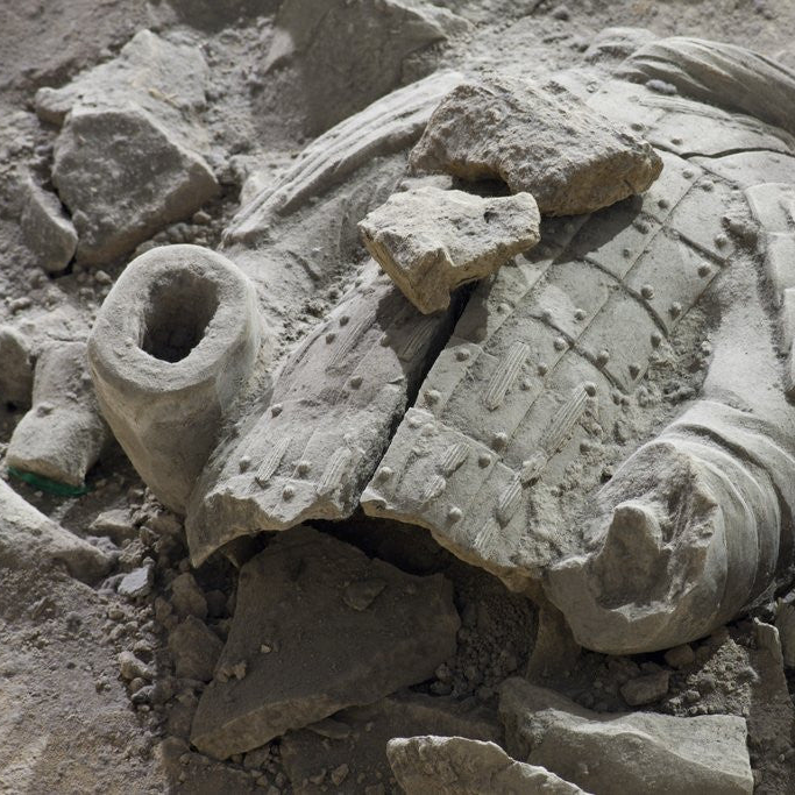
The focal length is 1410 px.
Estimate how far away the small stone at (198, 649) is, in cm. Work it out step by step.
Opposite edges: (192, 616), (192, 680)
True span: about 15.7 cm
Span in the image = 680 - 616 = 64 px
Distance = focal length * true span / span in the image = 1410 * 15.7 / 64 = 345.9 cm
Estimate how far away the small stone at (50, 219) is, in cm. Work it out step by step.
Opposite edges: (22, 178), (72, 262)
True span: about 30.4 cm
Span in the image = sqrt((72 - 22)^2 + (262 - 178)^2) = 98 px
Distance = focal length * true span / span in the image = 1410 * 30.4 / 98 = 437.4 cm
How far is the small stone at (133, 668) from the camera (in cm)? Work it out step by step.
Opposite edges: (119, 653), (152, 678)
True span: about 10.0 cm
Span in the image = sqrt((152 - 119)^2 + (678 - 653)^2) = 41 px
Distance = focal length * true span / span in the image = 1410 * 10.0 / 41 = 343.9 cm
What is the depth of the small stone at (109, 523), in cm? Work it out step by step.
Opposite edges: (88, 529), (136, 529)
True span: about 12.7 cm
Span in the image = 136 - 88 = 48 px
Distance = focal length * true span / span in the image = 1410 * 12.7 / 48 = 373.1 cm
